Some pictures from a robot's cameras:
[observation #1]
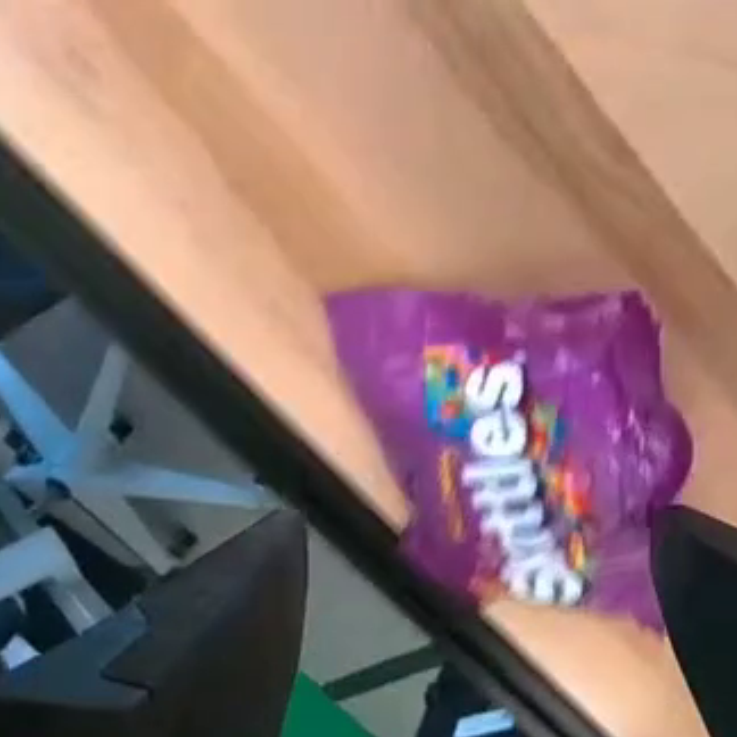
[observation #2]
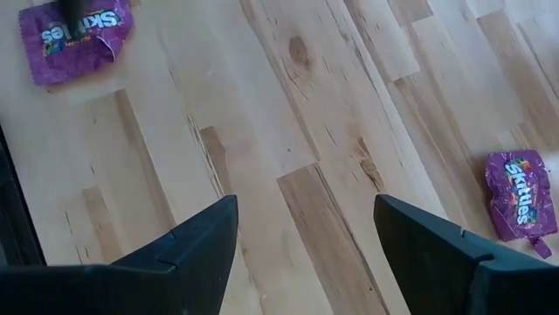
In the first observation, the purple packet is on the right.
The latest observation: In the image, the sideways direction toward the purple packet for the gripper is left.
